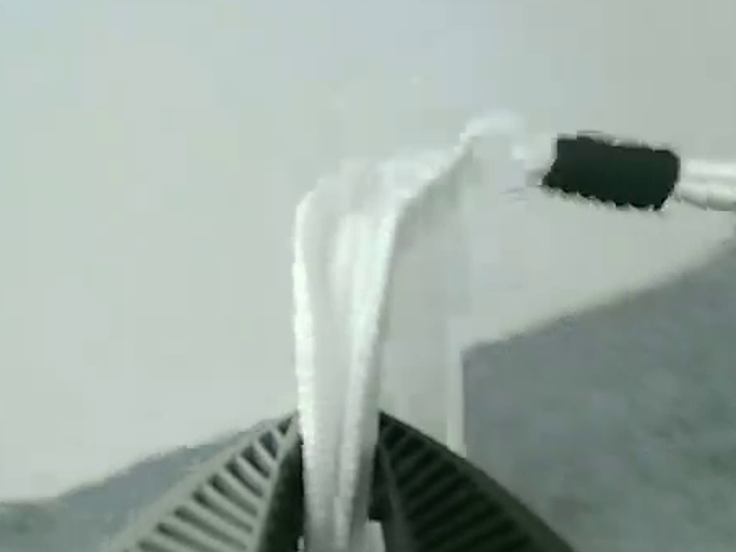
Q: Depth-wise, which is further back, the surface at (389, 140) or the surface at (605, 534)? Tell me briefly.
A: The surface at (389, 140).
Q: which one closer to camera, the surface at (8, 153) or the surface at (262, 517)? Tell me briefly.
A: Going with the surface at (262, 517).
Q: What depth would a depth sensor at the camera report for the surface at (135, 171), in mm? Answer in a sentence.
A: It's 455 millimeters away.
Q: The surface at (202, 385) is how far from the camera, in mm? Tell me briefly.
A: Maybe 524 millimeters.
